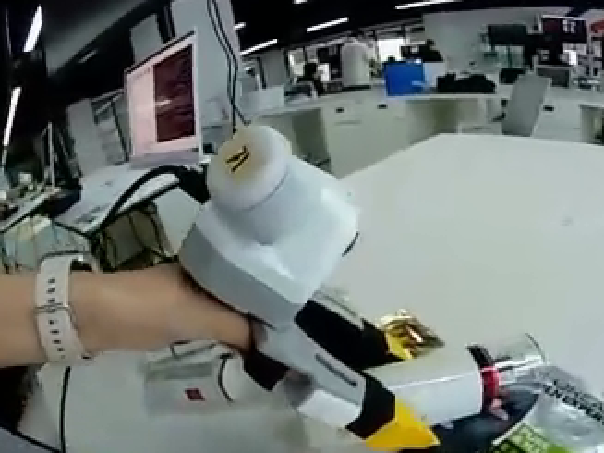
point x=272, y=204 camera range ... 15.3 cm
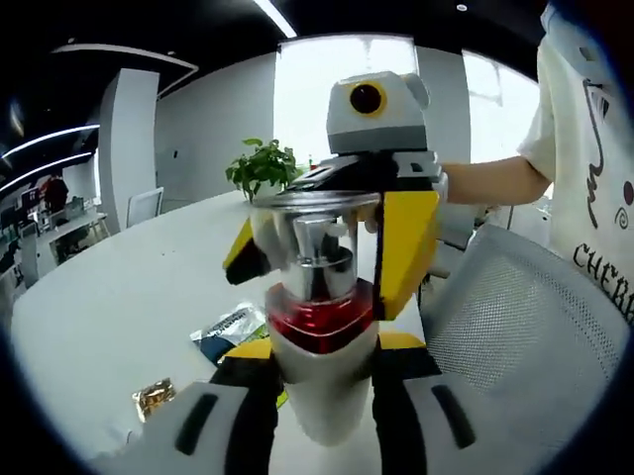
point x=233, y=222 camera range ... 73.1 cm
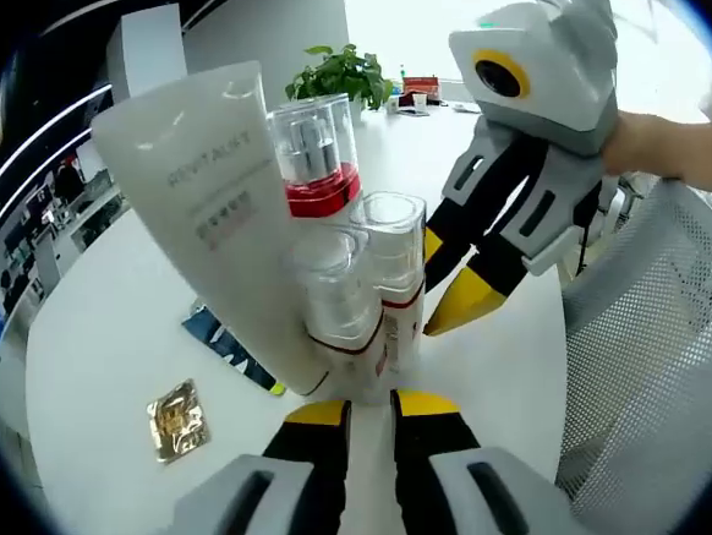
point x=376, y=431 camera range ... 14.2 cm
